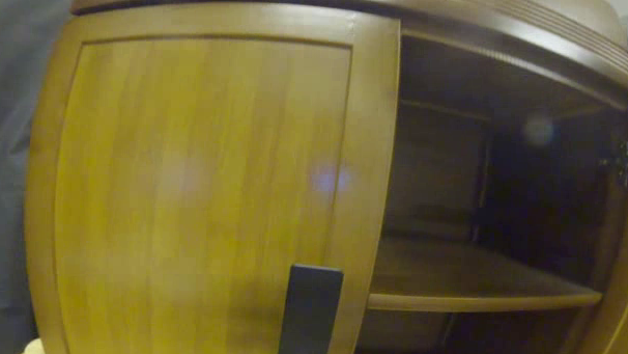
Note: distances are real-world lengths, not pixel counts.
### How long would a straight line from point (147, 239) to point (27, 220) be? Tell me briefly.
Around 5.8 inches.

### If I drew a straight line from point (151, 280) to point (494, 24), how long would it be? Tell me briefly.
Best guess: 15.7 inches.

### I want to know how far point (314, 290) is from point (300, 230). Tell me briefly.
~2.2 inches

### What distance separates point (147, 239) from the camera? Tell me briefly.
Roughly 9.4 inches from the viewpoint.

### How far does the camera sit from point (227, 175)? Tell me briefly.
About 9.4 inches from the camera.

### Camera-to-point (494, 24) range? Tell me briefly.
It's 9.6 inches away.

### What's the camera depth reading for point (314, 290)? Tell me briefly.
7.8 inches, roughly.

